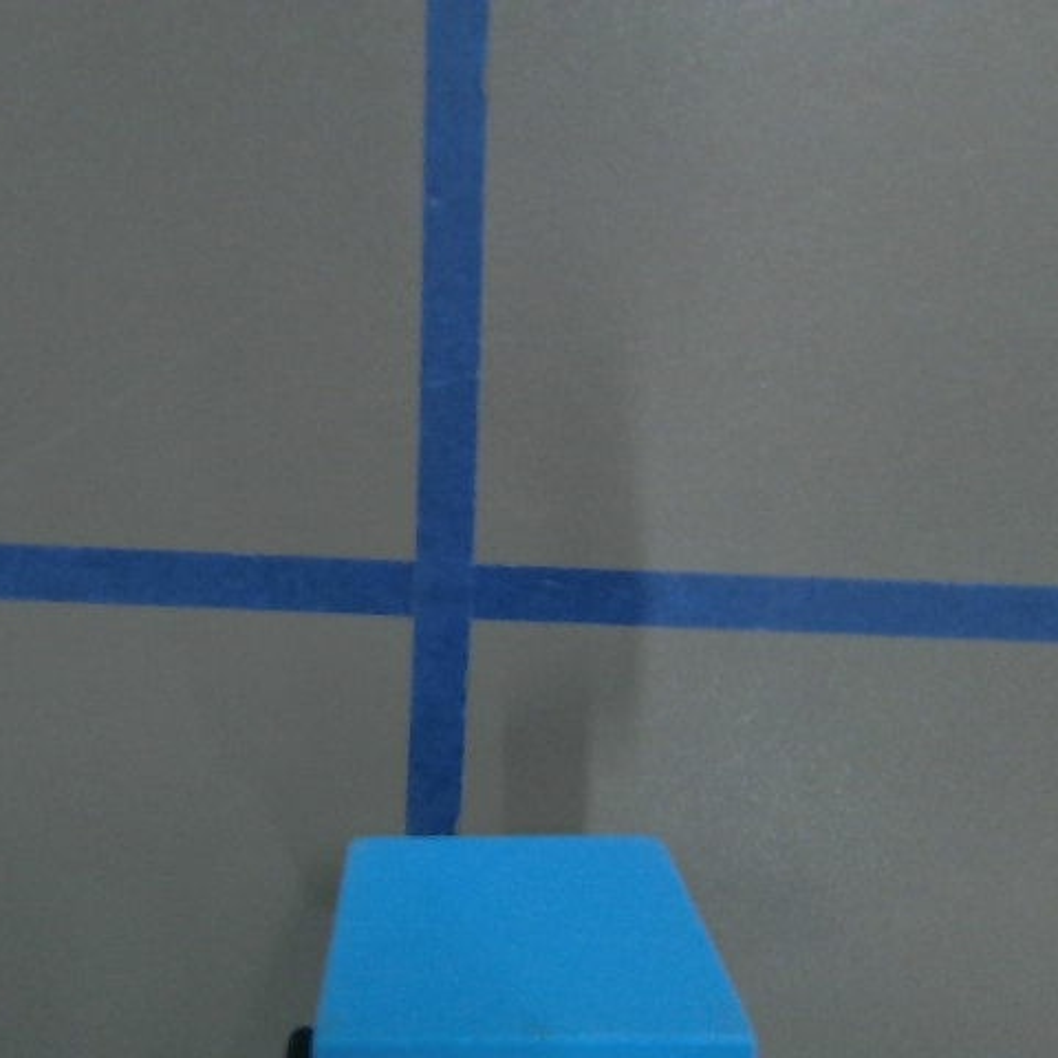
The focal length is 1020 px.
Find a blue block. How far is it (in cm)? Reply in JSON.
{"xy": [479, 946], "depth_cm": 12.6}
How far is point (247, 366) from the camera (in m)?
0.172
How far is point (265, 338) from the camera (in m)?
0.171
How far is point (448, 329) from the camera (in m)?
0.170
